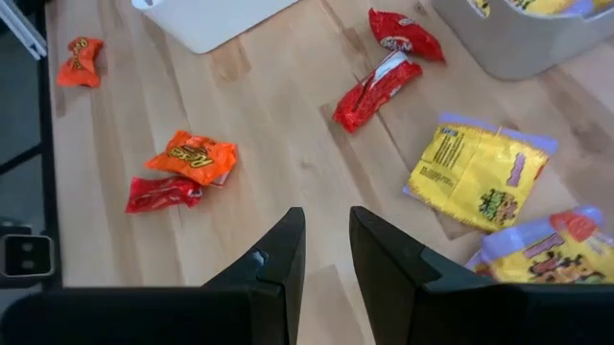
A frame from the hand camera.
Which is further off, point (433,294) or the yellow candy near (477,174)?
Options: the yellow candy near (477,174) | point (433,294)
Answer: the yellow candy near (477,174)
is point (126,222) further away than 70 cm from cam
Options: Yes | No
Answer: No
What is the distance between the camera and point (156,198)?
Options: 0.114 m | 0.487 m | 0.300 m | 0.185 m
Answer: 0.300 m
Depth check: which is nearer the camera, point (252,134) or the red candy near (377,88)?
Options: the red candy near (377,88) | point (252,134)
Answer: the red candy near (377,88)
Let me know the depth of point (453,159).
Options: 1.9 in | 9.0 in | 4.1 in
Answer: 9.0 in
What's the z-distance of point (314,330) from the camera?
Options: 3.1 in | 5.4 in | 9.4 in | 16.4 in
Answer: 9.4 in
